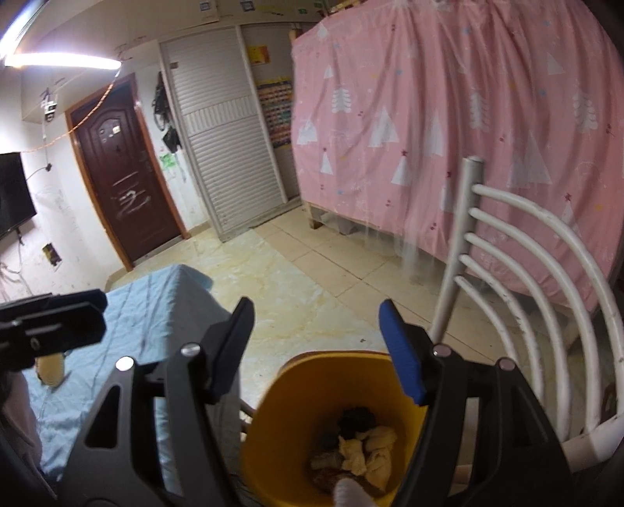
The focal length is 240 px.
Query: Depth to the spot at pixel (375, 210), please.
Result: The camera is 1275 mm from the spot at pixel (375, 210).
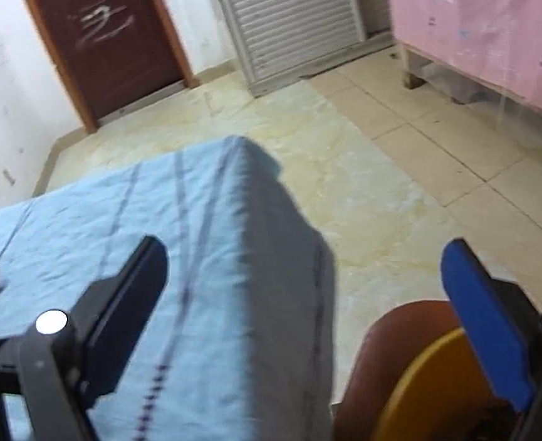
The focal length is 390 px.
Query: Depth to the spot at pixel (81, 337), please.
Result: The camera is 75 mm from the spot at pixel (81, 337).
